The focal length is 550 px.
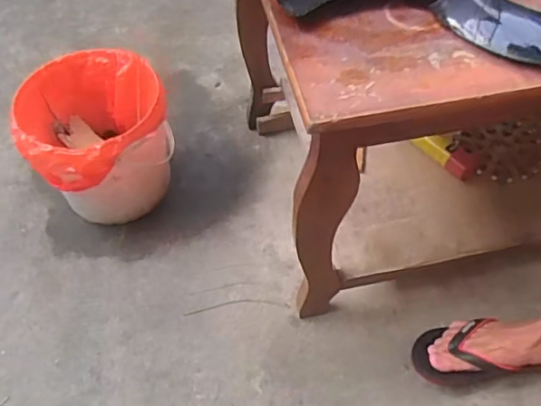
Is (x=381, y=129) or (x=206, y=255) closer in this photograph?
(x=381, y=129)

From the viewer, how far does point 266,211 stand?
1.10m

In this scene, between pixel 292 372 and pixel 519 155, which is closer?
pixel 292 372

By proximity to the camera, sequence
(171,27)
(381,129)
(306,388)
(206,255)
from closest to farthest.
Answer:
(381,129)
(306,388)
(206,255)
(171,27)

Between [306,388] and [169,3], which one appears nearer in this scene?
[306,388]

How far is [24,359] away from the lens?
3.056 ft

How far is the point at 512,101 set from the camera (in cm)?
59.8

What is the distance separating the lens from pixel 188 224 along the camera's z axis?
1087mm

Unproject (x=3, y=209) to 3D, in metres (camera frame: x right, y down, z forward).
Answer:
(-0.554, 0.014, 1.120)

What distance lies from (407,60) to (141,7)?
1130 millimetres

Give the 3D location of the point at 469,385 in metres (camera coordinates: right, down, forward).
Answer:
(0.318, 0.291, 0.878)

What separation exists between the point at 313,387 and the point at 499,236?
39.8 cm

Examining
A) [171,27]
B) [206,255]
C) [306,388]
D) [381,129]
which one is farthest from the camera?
[171,27]

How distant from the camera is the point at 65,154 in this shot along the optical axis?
890 millimetres

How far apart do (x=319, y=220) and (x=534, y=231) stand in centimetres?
43.6

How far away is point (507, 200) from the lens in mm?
963

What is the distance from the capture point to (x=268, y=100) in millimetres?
1165

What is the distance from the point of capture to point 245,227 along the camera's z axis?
1075mm

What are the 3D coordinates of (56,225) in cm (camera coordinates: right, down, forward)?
(-43.3, 4.5, 109.8)

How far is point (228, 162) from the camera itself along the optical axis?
118.0 centimetres

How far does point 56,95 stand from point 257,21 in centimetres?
41.3

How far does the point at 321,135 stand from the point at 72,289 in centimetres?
64.5

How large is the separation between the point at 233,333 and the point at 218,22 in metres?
0.91
